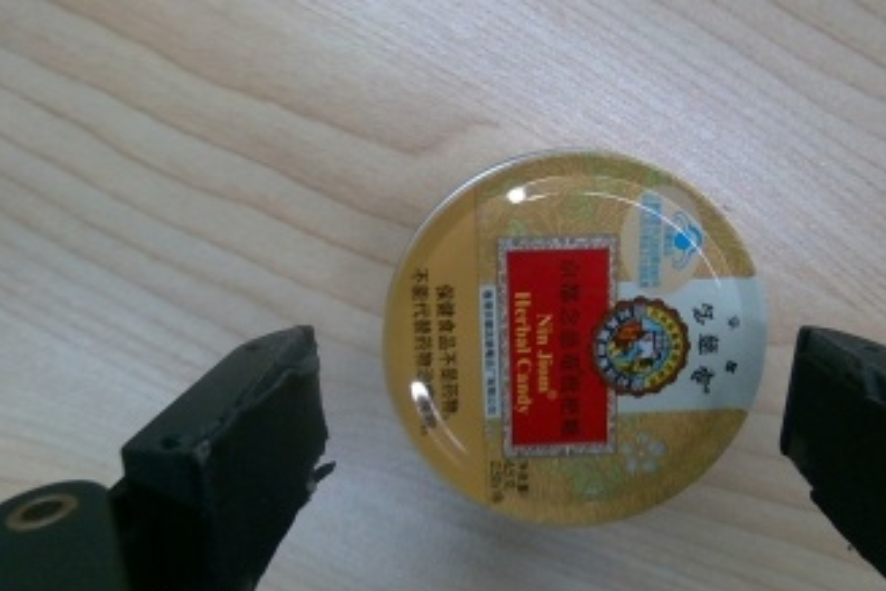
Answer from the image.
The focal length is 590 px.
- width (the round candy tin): 6.9 cm
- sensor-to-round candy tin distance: 10.6 cm
